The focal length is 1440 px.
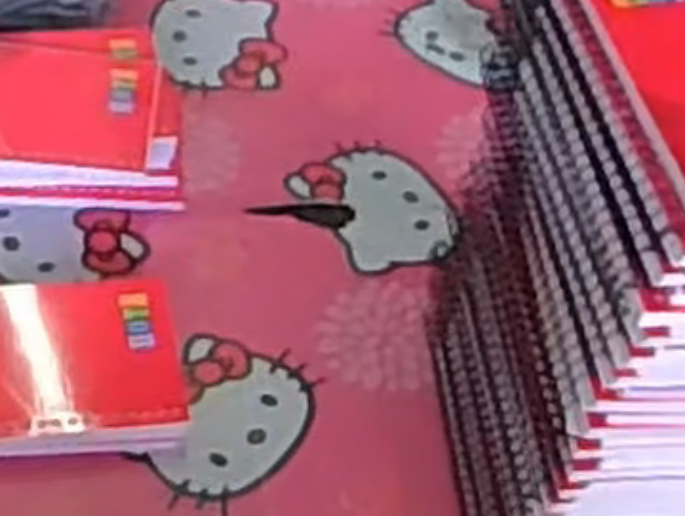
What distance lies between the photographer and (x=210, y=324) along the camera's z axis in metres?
0.664

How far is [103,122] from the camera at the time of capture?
0.683 m

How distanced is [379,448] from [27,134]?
0.720 feet

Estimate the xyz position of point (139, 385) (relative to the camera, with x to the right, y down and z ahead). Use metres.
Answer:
(-0.090, 0.056, 0.631)

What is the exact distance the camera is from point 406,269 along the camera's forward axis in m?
0.705

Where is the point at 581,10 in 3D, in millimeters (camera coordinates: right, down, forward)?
(80, -83, 504)

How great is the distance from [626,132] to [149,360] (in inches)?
10.19

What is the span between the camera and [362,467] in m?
0.630

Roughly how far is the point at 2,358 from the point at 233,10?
0.924ft

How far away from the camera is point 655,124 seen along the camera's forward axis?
1.512 ft

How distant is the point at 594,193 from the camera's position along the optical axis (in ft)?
1.593

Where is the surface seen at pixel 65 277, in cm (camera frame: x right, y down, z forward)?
(-13.0, 0.9, 67.1)

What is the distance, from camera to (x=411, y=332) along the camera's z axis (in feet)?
2.240

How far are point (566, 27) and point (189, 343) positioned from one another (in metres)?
0.238

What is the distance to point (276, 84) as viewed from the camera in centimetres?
78.3

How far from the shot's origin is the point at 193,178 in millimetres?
719
